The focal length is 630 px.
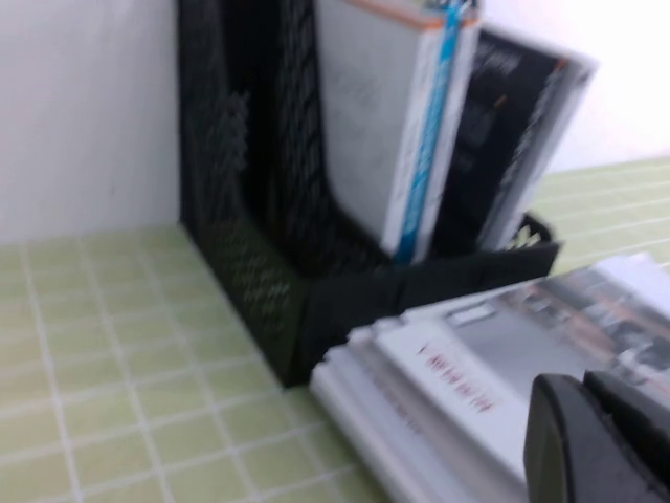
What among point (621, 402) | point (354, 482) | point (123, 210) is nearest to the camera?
point (621, 402)

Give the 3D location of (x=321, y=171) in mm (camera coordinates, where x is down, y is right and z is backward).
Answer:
(-71, -13, -524)

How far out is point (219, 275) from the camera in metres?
0.54

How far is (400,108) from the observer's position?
43.3 centimetres

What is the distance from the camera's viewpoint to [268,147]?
0.60 m

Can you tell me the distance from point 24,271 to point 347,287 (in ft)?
0.91

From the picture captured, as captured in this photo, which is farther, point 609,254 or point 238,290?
point 609,254

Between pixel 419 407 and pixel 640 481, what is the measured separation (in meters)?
0.32

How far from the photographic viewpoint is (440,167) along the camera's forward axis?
0.47 m

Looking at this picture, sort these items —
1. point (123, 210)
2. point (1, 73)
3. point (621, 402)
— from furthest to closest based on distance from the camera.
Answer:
point (123, 210) > point (1, 73) > point (621, 402)

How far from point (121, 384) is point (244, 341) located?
0.09 metres

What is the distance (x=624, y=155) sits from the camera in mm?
962

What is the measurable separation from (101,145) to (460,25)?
322 millimetres

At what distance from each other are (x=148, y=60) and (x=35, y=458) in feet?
1.06

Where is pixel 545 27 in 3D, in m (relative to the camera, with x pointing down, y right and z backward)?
(-0.264, 0.239, -0.738)

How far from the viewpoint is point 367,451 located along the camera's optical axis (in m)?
0.38

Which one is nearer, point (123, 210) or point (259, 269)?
point (259, 269)

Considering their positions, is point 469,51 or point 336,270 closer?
point 469,51

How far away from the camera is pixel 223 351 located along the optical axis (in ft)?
1.55

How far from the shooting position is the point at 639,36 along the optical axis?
2.705ft

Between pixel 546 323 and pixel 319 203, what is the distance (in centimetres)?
20.4

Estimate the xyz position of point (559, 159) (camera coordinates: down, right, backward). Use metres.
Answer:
(-0.135, 0.307, -0.887)

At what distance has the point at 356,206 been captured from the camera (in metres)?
0.51
